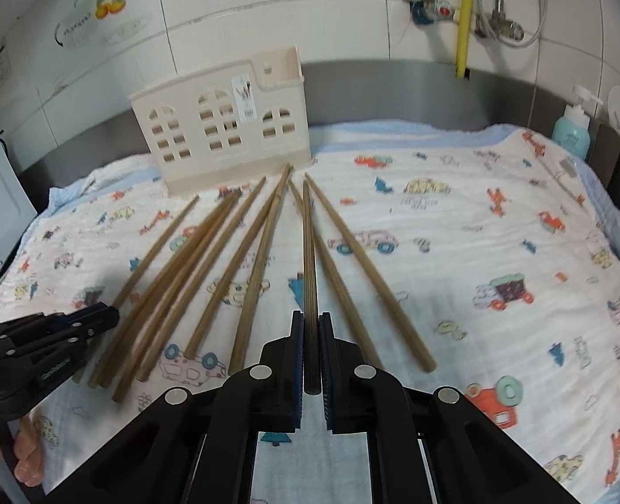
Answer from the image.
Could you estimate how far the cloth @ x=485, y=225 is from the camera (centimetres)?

21.8

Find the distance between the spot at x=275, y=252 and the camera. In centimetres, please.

22.1

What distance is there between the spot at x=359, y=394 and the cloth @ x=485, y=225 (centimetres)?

21.9

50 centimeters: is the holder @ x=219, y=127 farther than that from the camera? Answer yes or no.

No

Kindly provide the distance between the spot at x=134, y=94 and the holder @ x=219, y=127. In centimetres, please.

11.0

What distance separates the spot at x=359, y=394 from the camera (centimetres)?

7.4

